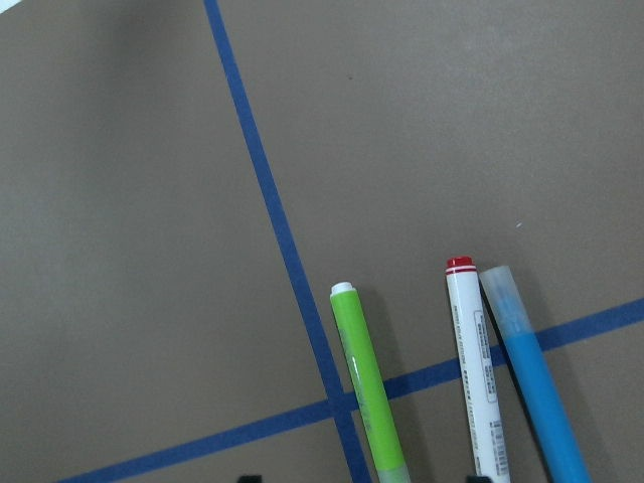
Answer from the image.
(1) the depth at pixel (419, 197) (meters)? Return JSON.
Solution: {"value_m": 0.267}
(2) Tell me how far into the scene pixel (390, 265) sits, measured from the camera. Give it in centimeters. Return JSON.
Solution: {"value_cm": 26.4}
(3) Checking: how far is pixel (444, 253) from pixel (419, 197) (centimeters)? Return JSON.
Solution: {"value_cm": 3.5}
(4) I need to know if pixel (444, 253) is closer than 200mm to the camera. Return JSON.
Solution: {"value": false}
